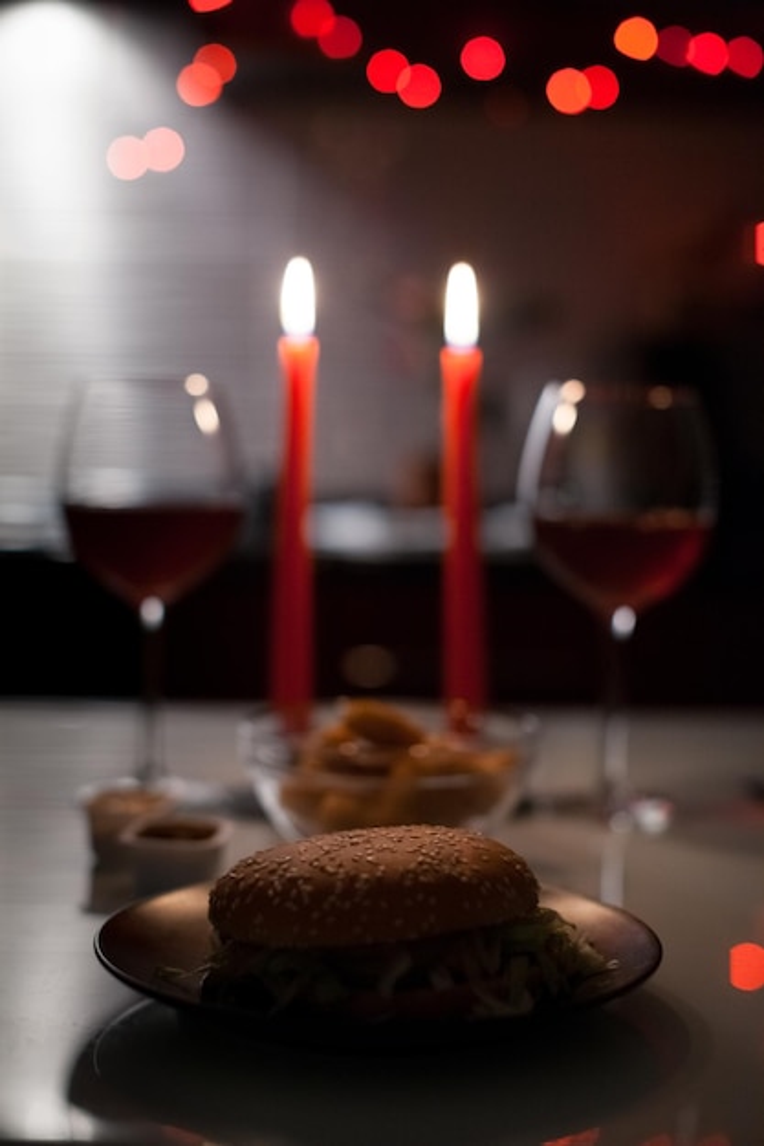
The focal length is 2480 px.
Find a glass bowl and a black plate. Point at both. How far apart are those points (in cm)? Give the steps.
Glass bowl: pixel (387, 766), depth ≈ 112.7 cm
Black plate: pixel (184, 951), depth ≈ 92.2 cm
Difference in the image plane ≈ 9.3 cm
Depth difference = 112.7 - 92.2 = 20.5 cm
Straight-line distance = √(difference in the image plane² + depth difference²) = √(9.3² + 20.5²) = 22.5 cm
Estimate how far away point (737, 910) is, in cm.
107.4
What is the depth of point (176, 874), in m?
1.101
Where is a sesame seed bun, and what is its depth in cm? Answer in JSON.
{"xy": [371, 888], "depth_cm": 85.7}
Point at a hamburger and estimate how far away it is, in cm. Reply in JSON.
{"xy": [389, 929], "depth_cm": 84.7}
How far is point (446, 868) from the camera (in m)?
0.868
